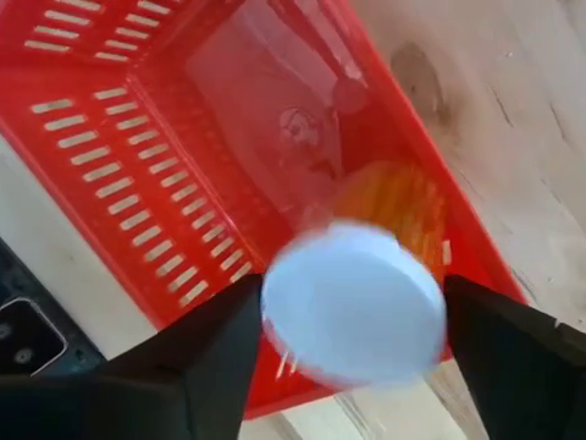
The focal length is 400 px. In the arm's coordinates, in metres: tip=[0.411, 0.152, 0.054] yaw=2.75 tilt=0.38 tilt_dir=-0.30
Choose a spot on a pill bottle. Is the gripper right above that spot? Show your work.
Pill bottle: pixel (353, 303)
Where the gripper would land: (358, 288)
Gap right in the image ~ 0.003 m
Gap up in the image ~ 0.004 m
Image right, in the arm's axes = (cos(yaw), sin(yaw)) = (cos(2.75), sin(2.75)) = (-0.924, 0.382)
Image up, in the arm's axes = (-sin(yaw), cos(yaw)) = (-0.382, -0.924)
Move = gap right * image right + gap up * image up = 0.003 * (-0.924, 0.382) + 0.004 * (-0.382, -0.924) = (-0.004, -0.003) m
New position = tip + move = (0.411, 0.152) + (-0.004, -0.003) = (0.407, 0.149) m
Distance to move = sqrt((-0.004)**2 + (-0.003)**2) = 0.005 m
Lined up (within 0.02 m)? 0.005 < 0.02, so yes
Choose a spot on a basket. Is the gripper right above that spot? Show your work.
Basket: pixel (143, 183)
Where the gripper would land: (358, 288)
Gap right in the image ~ -0.095 m
Gap up in the image ~ 0.013 m
Image right, in the arm's axes = (cos(yaw), sin(yaw)) = (cos(2.75), sin(2.75)) = (-0.924, 0.382)
Image up, in the arm's axes = (-sin(yaw), cos(yaw)) = (-0.382, -0.924)
Move = gap right * image right + gap up * image up = -0.095 * (-0.924, 0.382) + 0.013 * (-0.382, -0.924) = (0.083, -0.048) m
New position = tip + move = (0.411, 0.152) + (0.083, -0.048) = (0.494, 0.104) m
Distance to move = sqrt(0.083**2 + (-0.048)**2) = 0.096 m
Lined up (within 0.02 m)? 0.096 >= 0.02, so no
